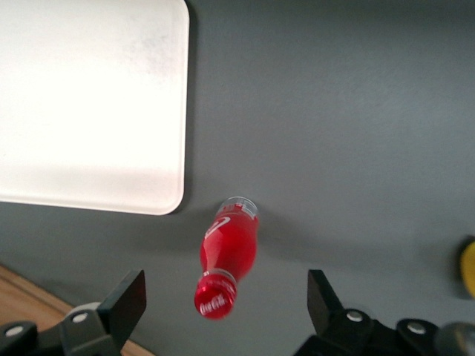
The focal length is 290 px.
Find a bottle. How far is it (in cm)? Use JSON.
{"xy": [228, 251], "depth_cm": 23.1}
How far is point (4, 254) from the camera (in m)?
0.390
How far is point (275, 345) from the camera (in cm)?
39.5
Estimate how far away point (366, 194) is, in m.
0.353
